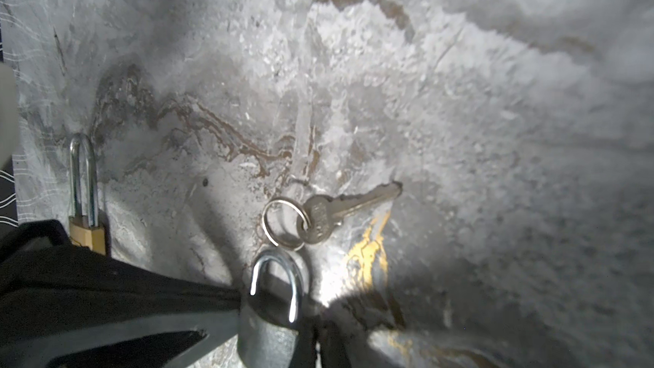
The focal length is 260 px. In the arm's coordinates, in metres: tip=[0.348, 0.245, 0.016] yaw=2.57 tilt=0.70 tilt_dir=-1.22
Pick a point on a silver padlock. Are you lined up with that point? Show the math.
Silver padlock: pixel (267, 334)
Spot straight below the gripper: (324, 329)
Gap right in the image ≈ -0.020 m
Gap up in the image ≈ -0.004 m
Image right, in the arm's axes = (cos(yaw), sin(yaw)) = (cos(2.57), sin(2.57)) = (-0.841, 0.541)
Image up, in the arm's axes = (-sin(yaw), cos(yaw)) = (-0.541, -0.841)
Move = gap right × image right + gap up × image up = -0.020 × (-0.841, 0.541) + (-0.004) × (-0.541, -0.841) = (0.019, -0.007) m
New position = tip + move = (0.348, 0.245) + (0.019, -0.007) = (0.367, 0.238) m
Length of the move = √(0.019² + (-0.007)²) = 0.02025 m
Lined up (within 0.02 m)? 0.02025 ≥ 0.02, so no
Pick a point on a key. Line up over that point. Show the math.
Key: pixel (328, 212)
Spot straight below the gripper: (324, 329)
Gap right in the image ≈ 0.002 m
Gap up in the image ≈ 0.043 m
Image right, in the arm's axes = (cos(yaw), sin(yaw)) = (cos(2.57), sin(2.57)) = (-0.841, 0.541)
Image up, in the arm's axes = (-sin(yaw), cos(yaw)) = (-0.541, -0.841)
Move = gap right × image right + gap up × image up = 0.002 × (-0.841, 0.541) + 0.043 × (-0.541, -0.841) = (-0.025, -0.035) m
New position = tip + move = (0.348, 0.245) + (-0.025, -0.035) = (0.323, 0.210) m
Length of the move = √((-0.025)² + (-0.035)²) = 0.043 m
Already lined up (within 0.02 m)? 0.043 ≥ 0.02, so no
